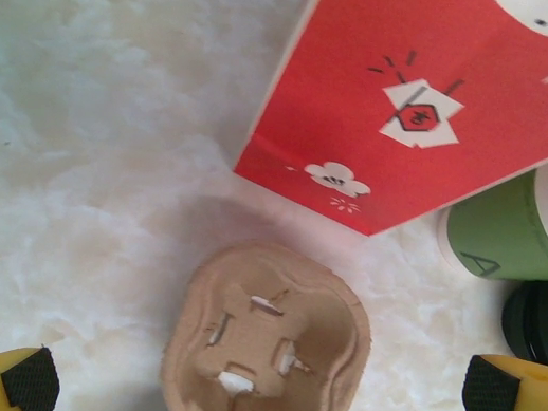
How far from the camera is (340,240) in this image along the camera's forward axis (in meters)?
0.293

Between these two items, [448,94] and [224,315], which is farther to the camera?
[224,315]

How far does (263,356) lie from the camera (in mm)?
253

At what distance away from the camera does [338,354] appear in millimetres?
228

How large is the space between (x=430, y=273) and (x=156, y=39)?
258 millimetres

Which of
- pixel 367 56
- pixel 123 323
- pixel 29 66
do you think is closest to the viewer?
pixel 367 56

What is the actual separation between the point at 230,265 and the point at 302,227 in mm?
81

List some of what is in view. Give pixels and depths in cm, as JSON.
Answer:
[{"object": "tray", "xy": [265, 356], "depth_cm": 25.3}]

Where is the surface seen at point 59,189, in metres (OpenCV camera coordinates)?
(-0.130, -0.010, 0.246)

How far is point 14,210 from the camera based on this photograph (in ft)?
0.773

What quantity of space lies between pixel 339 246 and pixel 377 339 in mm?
68

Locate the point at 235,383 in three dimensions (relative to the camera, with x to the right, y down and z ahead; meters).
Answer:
(-0.023, 0.107, 0.247)

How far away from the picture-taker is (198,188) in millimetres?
272

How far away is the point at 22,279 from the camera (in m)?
0.227

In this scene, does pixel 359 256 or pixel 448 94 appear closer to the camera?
pixel 448 94

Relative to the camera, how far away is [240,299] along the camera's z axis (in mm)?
257

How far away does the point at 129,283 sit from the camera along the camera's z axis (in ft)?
0.800

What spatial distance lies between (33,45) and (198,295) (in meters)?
0.198
